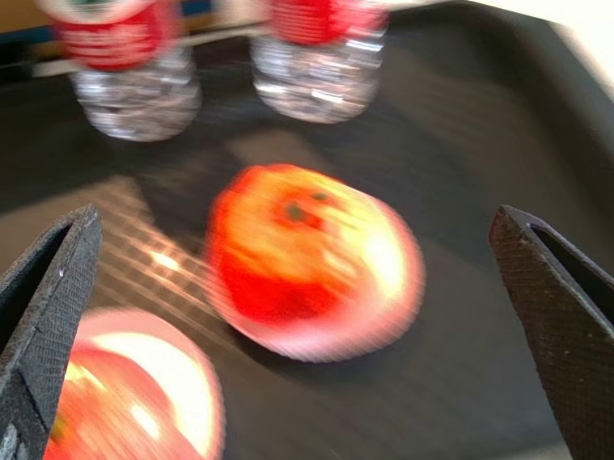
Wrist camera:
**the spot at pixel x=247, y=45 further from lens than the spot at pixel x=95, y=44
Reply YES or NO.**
YES.

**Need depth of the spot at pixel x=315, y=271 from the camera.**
8.7 inches.

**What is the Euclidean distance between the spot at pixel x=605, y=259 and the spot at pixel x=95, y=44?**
11.5 inches.

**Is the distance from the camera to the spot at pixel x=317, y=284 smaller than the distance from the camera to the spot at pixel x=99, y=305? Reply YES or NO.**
YES.

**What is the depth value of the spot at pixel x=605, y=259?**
11.2 inches.

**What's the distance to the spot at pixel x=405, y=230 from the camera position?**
11.4 inches.

